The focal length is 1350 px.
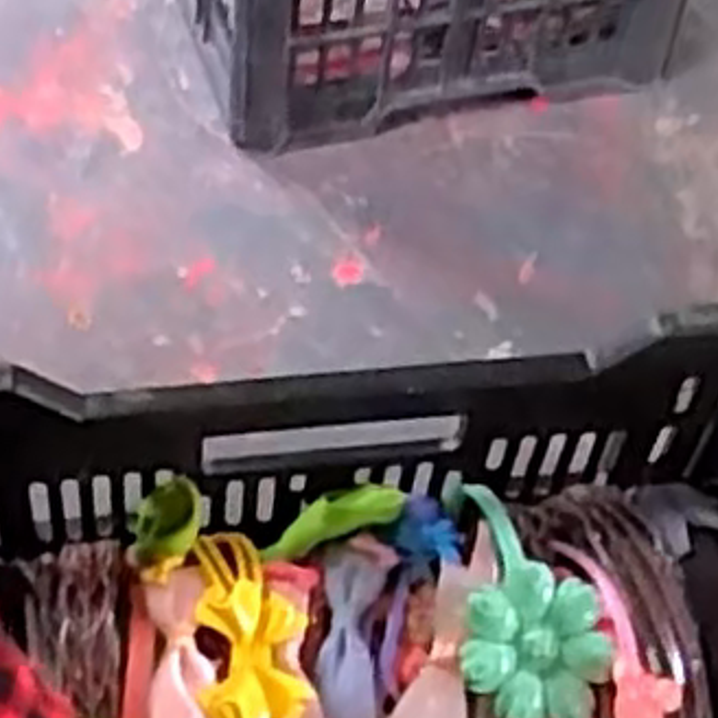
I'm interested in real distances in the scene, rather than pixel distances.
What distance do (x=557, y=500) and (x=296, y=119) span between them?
1.365 feet

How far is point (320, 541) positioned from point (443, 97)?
0.478 m

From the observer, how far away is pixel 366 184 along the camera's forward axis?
93.6 centimetres

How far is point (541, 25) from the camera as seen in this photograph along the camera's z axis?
0.944 m

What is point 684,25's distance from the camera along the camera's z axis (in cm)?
101.7

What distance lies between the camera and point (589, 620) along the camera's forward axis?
0.539m

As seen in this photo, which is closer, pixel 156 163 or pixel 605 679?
pixel 605 679

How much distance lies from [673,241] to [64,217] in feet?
1.348

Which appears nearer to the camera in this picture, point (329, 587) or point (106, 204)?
point (329, 587)

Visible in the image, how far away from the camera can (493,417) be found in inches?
22.71

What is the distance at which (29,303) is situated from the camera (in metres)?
0.867

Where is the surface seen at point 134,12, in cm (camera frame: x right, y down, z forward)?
(-17.4, -27.0, 102.0)

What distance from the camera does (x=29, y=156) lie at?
0.917 meters

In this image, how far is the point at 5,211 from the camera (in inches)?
35.21

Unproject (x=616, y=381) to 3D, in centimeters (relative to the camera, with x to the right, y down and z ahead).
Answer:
(10.5, 0.8, 57.2)

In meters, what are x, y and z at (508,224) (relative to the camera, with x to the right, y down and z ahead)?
(0.103, -0.094, 0.940)

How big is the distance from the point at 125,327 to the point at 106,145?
0.145 metres

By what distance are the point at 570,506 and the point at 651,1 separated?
473 millimetres

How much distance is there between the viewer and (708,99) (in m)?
0.997

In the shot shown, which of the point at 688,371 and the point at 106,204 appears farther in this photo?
the point at 106,204

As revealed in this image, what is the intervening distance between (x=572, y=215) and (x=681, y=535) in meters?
0.408
